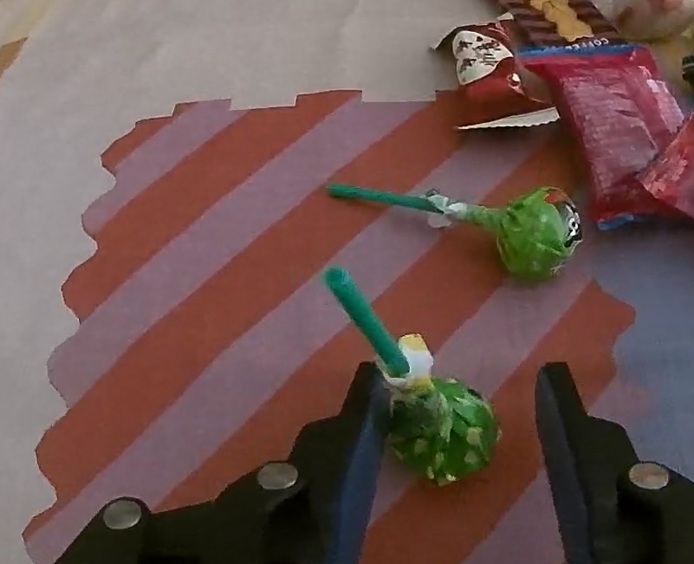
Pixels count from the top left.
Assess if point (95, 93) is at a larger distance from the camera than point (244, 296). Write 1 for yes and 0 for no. 1
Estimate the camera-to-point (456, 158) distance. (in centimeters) 17.0
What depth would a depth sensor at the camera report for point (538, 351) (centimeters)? 13.8
